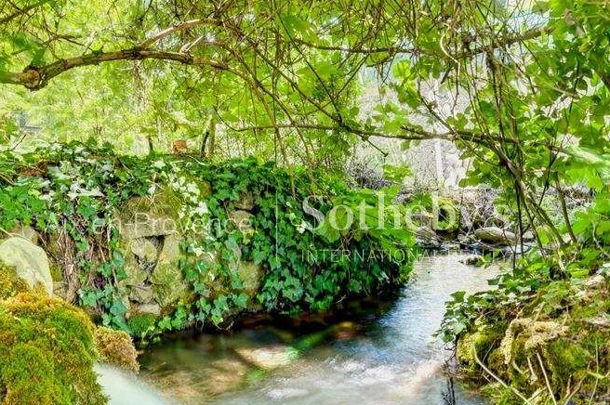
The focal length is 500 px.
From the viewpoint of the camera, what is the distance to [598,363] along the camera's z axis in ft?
7.77

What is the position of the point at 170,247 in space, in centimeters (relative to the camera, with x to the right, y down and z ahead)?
(-150, 50, 546)

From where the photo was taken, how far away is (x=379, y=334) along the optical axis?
5.56 m

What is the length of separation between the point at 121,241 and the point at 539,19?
420 cm

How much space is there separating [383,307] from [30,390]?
5.27m

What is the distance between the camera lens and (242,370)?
4532 mm

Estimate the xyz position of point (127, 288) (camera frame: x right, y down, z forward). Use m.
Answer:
(-1.89, 0.92, 5.18)

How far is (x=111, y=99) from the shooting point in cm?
813

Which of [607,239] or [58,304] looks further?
[607,239]

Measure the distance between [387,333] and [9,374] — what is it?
4.28 m

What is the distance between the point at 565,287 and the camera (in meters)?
3.17

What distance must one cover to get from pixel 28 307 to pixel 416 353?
12.1 ft

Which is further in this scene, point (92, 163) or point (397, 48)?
point (92, 163)

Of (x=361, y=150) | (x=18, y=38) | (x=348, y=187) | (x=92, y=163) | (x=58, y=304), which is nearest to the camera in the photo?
(x=58, y=304)

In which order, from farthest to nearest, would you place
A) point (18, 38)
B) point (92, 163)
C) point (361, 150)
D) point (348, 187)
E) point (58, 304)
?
point (361, 150), point (348, 187), point (92, 163), point (18, 38), point (58, 304)

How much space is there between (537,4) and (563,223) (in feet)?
10.3

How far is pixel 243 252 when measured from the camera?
600 cm

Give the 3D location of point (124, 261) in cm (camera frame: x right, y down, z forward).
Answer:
(-191, 62, 514)

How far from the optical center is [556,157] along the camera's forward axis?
10.1 feet

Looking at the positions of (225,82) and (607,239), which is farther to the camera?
(225,82)

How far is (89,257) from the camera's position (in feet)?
16.3

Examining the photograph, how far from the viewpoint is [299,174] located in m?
5.82

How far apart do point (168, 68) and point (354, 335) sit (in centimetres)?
376
